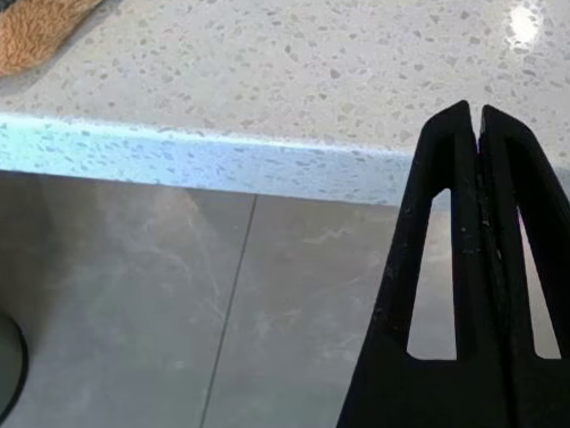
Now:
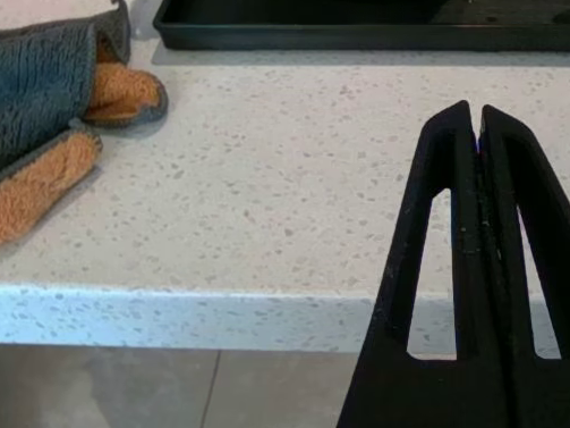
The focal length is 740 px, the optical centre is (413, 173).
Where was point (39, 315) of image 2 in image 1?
[66, 149]
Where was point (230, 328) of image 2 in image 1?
[269, 177]
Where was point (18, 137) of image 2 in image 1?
out of view
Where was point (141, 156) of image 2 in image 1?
out of view
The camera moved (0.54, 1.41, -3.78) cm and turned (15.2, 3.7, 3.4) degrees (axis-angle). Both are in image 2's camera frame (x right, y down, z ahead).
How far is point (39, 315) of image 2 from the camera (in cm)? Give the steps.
Match in image 1: (66, 149)
Lens distortion: small
With the camera's turn undone = (66, 149) rotated by (-15.2, -3.7, -3.4) degrees = (-1, 375)
Shift in y = 375 − 315 = 60 px
Pixels from centre = 375 − 173 = 202 px
Depth = (focal length × move down − pixels from centre × move ahead) / shift = (740 × 1.41 − 202 × (-3.78)) / 60 = (1043.4 − (-763.56)) / 60 = 1806.96 / 60 = 30.1 cm
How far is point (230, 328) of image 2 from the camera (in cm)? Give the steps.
Match in image 1: (269, 177)
Lens distortion: small
With the camera's turn undone = (269, 177) rotated by (-15.2, -3.7, -3.4) degrees = (218, 391)
Shift in y = 391 − 328 = 63 px
Pixels from centre = 391 − 173 = 218 px
Depth = (focal length × move down − pixels from centre × move ahead) / shift = (740 × 1.41 − 218 × (-3.78)) / 63 = (1043.4 − (-824.04)) / 63 = 1867.44 / 63 = 29.6 cm
